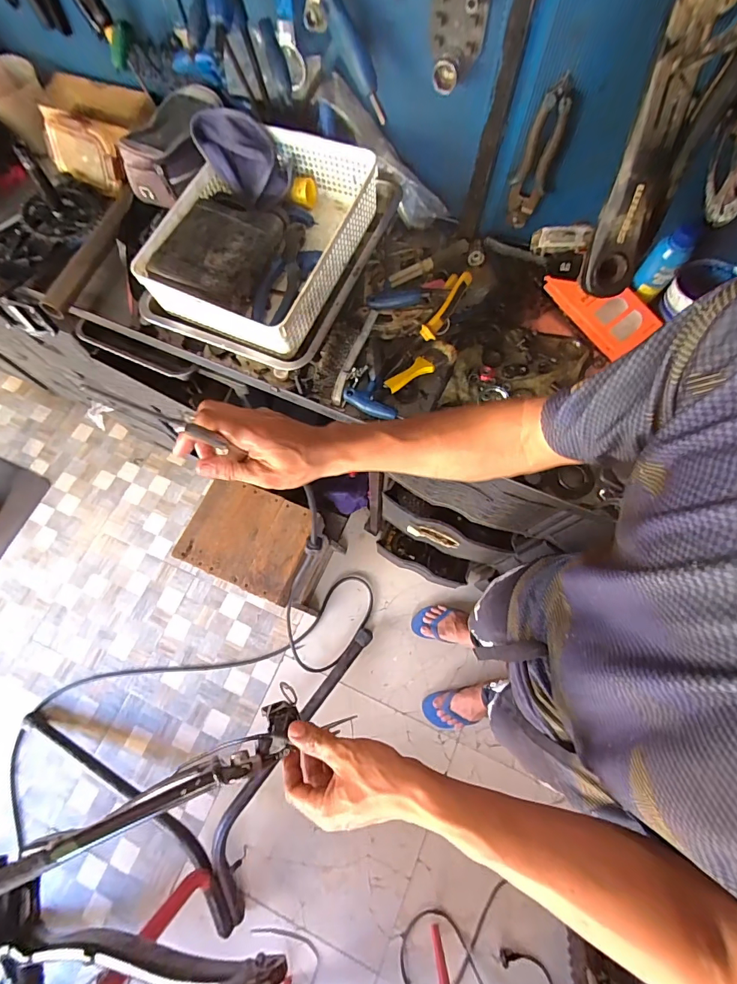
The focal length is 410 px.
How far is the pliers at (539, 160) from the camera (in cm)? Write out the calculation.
Edges: (568, 73), (512, 227)
Actual size across the line of sight ~ 23.8 cm
Apparent size = sqrt((568 - 512)**2 + (227 - 73)**2) = 164 px
Depth = focal length * actual size / apparent size = 410 * 23.8 / 164 = 59.5 cm
